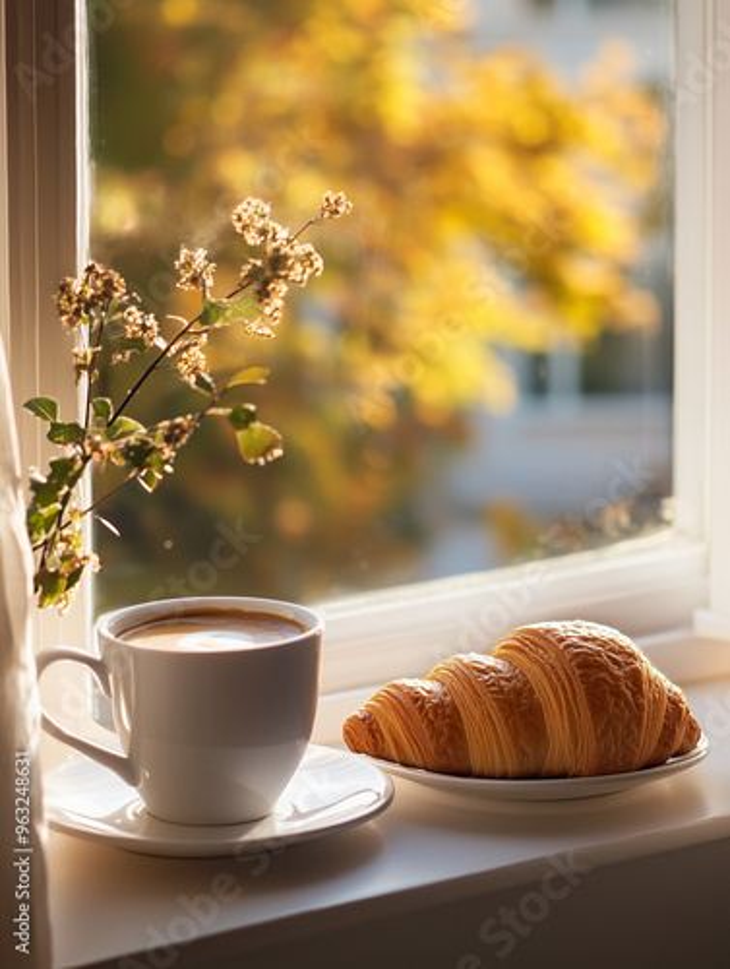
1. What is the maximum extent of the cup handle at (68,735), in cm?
approximately 6.5cm
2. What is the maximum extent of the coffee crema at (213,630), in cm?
approximately 7.8cm
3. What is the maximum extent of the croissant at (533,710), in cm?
approximately 15.0cm
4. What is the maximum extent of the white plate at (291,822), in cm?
approximately 14.6cm
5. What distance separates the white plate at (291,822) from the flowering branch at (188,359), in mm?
approximately 197mm
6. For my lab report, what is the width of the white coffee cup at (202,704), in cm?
approximately 11.3cm
